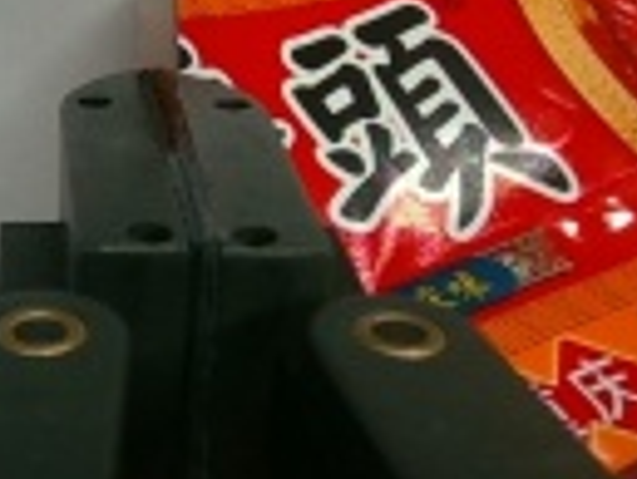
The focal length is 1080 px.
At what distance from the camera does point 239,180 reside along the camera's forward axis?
9.3cm

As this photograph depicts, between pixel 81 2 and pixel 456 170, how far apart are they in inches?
1.93

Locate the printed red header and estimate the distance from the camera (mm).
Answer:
[619,145], 141 mm

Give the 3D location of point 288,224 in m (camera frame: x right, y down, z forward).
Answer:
(-0.003, -0.001, 0.087)

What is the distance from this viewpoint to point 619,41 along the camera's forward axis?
14.9 cm

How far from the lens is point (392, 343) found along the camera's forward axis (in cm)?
7.9

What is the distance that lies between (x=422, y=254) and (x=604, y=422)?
2.6cm

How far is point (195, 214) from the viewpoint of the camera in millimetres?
88

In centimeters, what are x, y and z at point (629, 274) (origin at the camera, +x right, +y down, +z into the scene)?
(3.4, 0.4, 13.4)

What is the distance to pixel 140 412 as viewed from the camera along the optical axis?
85 millimetres

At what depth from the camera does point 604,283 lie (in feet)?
0.433

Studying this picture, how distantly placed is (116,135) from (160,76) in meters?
0.014

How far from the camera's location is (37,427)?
64 mm

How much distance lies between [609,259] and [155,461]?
68mm

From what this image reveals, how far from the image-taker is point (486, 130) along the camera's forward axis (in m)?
0.135
